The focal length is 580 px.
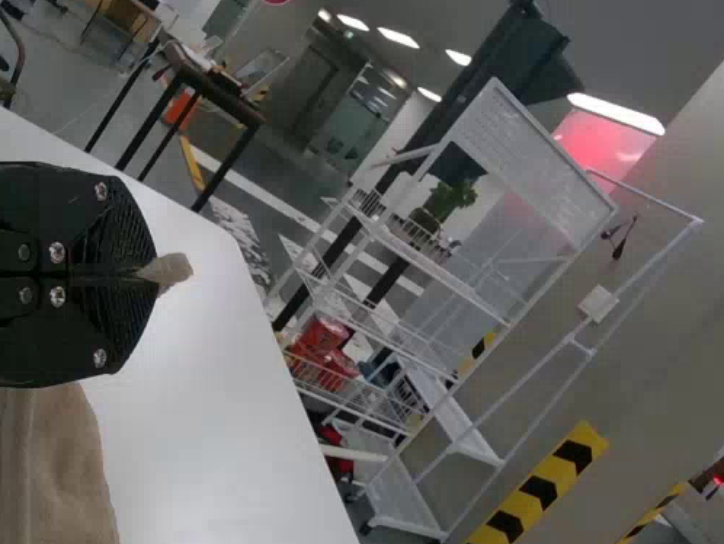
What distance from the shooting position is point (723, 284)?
1.946 m

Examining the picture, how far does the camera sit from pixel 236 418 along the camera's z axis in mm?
604

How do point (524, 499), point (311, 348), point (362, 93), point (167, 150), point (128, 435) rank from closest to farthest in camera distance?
point (128, 435), point (311, 348), point (524, 499), point (167, 150), point (362, 93)

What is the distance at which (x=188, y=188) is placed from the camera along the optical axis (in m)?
4.463

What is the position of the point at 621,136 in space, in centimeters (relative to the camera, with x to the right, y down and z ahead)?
(121.1, -63.8, 269.3)

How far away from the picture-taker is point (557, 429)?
2173mm

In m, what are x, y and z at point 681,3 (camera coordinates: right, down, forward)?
(1.764, -1.490, 3.181)

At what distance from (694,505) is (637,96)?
4137 mm

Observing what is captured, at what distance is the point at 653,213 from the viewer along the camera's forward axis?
2.243 m

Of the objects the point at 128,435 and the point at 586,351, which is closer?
the point at 128,435

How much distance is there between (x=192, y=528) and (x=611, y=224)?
7.402 ft

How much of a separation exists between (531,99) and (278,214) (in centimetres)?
381.8

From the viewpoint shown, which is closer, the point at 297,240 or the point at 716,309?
the point at 716,309

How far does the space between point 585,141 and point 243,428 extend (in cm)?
260.4

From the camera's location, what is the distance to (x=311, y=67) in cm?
653.4

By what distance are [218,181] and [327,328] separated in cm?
78.3

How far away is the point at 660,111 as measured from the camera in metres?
4.612

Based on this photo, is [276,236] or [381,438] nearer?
[381,438]

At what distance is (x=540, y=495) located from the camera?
6.998ft

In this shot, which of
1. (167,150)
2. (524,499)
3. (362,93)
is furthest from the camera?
(362,93)

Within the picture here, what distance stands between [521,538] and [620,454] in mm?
494

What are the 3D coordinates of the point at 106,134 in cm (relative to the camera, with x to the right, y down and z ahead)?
(-185.3, -100.1, 409.4)

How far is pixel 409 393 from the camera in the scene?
100.44 inches
